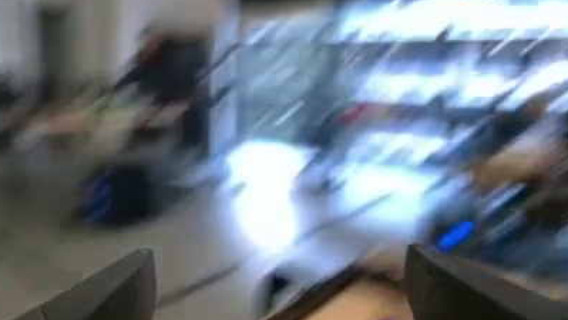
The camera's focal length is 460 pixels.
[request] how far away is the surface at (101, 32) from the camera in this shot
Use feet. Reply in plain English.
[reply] The scene depth at the surface at (101, 32) is 12.4 feet.
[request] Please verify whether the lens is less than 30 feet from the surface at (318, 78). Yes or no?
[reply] Yes
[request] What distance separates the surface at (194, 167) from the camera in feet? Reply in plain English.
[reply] The estimated depth of the surface at (194, 167) from the camera is 14.8 feet.
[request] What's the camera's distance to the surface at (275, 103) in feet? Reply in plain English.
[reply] The scene depth at the surface at (275, 103) is 15.3 feet.
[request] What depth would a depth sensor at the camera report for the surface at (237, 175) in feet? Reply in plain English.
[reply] Measured from the camera, the surface at (237, 175) is 15.8 feet away.
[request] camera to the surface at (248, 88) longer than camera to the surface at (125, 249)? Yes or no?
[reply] Yes
